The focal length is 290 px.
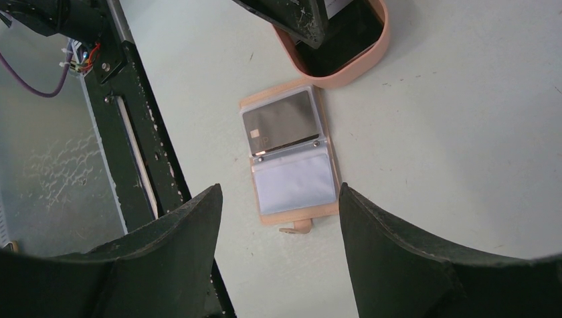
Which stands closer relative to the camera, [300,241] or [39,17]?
[300,241]

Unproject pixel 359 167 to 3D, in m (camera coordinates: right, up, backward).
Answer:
(0.082, -0.008, -0.302)

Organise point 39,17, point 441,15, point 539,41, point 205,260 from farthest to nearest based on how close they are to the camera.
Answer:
point 39,17 > point 441,15 > point 539,41 > point 205,260

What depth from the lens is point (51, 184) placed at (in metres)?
0.545

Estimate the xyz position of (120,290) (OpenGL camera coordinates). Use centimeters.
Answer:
(-3.1, -2.6, -5.6)

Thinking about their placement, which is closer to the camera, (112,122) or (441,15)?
(441,15)

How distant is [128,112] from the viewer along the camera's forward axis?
46.8cm

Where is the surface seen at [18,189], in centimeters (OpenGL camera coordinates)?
(-54.6, -6.4, -59.7)

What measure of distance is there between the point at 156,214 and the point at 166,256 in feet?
1.233

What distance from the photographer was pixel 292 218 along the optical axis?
322 millimetres

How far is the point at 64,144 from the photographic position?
53.7cm

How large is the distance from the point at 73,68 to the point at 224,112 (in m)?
0.364

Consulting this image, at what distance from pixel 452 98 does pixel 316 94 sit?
13.4cm

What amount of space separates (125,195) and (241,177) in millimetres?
212

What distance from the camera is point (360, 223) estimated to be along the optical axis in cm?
11.0

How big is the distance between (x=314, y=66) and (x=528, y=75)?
0.195 metres

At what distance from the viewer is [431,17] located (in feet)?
0.928

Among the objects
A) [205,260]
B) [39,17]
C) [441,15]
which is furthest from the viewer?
[39,17]

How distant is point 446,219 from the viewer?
264mm

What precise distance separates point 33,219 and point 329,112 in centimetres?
61.5

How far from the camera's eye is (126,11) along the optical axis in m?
0.495

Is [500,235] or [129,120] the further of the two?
[129,120]

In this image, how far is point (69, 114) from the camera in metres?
0.536
